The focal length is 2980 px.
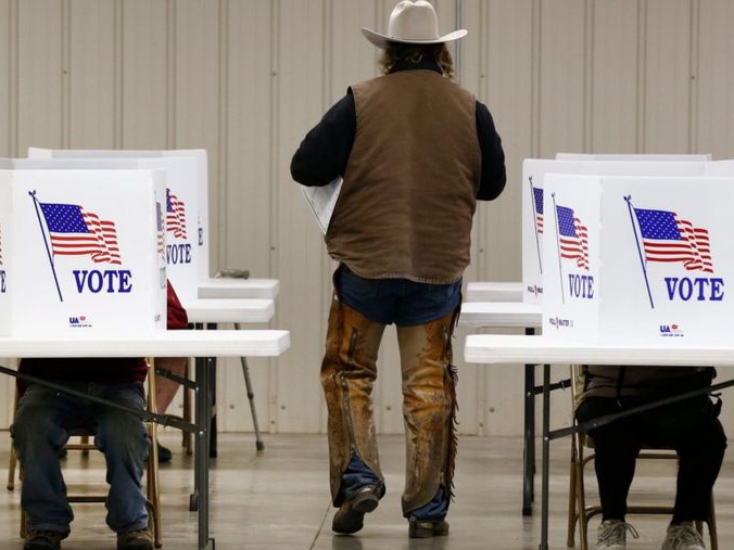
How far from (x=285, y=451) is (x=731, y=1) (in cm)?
311

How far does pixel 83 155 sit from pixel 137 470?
3.17 m

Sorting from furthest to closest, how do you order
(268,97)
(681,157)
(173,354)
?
(268,97)
(681,157)
(173,354)

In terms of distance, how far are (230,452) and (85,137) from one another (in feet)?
6.88

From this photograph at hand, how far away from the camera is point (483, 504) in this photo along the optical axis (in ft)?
35.5

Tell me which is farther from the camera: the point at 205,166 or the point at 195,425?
the point at 205,166

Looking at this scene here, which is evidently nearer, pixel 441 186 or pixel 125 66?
pixel 441 186

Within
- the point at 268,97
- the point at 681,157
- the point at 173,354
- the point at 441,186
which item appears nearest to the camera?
the point at 173,354

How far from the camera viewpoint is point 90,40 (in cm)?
1448

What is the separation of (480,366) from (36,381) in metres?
6.27

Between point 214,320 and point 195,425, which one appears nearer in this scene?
point 195,425

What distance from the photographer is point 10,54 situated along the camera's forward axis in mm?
14536

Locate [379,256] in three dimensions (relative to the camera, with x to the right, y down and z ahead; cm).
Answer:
(4, -6, 907)

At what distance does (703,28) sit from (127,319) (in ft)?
22.1

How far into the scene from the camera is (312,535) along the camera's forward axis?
31.5 ft

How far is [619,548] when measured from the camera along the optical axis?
8.72 meters

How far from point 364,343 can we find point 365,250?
0.37 metres

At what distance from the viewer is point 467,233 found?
9.29 meters

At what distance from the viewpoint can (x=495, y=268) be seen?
47.4ft

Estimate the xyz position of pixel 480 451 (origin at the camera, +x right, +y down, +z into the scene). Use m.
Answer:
(0.51, 0.80, 13.49)

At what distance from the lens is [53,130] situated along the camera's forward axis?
14.5 meters

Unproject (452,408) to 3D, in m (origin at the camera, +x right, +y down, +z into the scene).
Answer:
(0.27, 0.42, 9.46)

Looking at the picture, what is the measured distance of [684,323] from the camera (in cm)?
783
